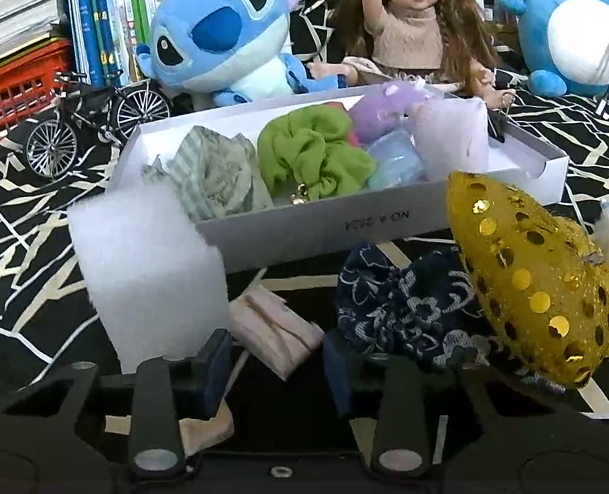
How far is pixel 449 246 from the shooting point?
0.22m

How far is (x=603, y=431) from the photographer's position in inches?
2.26

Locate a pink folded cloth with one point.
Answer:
[276,330]

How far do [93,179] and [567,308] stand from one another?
38.0 centimetres

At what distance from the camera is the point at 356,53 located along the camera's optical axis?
0.49m

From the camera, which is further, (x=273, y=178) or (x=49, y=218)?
(x=49, y=218)

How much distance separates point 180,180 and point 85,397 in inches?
5.92

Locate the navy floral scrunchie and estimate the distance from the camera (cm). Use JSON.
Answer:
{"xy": [401, 310], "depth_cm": 15.1}

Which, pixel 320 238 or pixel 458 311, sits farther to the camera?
pixel 320 238

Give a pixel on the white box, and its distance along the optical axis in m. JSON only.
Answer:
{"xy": [372, 227], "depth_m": 0.222}

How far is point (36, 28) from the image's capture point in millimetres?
325

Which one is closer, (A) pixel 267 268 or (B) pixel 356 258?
(B) pixel 356 258

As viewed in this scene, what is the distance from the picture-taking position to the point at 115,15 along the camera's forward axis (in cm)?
38.9

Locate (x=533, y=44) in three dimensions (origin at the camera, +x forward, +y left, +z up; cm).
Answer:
(47.7, -33.2, 28.5)

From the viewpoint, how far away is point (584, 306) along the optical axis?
0.10 metres

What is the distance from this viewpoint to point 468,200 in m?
0.13

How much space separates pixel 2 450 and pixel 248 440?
0.10 metres

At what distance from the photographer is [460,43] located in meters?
0.44

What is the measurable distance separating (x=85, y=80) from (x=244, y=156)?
309 mm

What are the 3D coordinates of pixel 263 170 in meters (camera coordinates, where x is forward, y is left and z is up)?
(0.270, 0.027, 0.050)
